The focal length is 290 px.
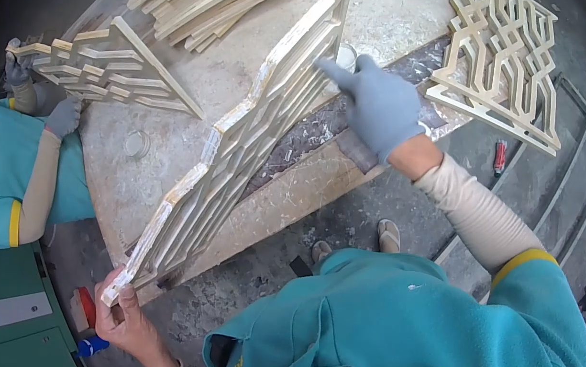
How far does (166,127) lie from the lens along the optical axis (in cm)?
63.8

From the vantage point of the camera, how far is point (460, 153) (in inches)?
51.32

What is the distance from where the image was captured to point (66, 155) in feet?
2.00

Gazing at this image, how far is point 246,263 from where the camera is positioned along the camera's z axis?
4.691 feet

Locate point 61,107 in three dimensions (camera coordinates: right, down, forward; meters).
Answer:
(-0.572, -0.200, 0.543)

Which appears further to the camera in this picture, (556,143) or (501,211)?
(556,143)

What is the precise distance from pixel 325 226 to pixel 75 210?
1.06 m

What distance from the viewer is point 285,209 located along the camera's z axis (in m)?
0.55

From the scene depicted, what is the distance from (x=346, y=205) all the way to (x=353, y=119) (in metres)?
1.07

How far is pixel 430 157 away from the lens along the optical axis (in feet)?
0.93

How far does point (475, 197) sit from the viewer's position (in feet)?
0.92

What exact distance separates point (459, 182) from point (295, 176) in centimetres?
33.5

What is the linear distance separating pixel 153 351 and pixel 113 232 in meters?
0.48

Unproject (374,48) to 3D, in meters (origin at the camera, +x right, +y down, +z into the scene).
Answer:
(0.173, -0.292, 0.565)

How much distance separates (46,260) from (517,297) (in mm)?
2532

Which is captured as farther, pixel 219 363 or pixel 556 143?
pixel 556 143

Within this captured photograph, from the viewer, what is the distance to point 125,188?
2.104 feet

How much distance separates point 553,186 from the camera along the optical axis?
1.14 metres

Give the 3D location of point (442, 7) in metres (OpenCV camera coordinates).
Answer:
(0.353, -0.431, 0.548)

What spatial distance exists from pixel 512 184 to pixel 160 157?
60.30 inches
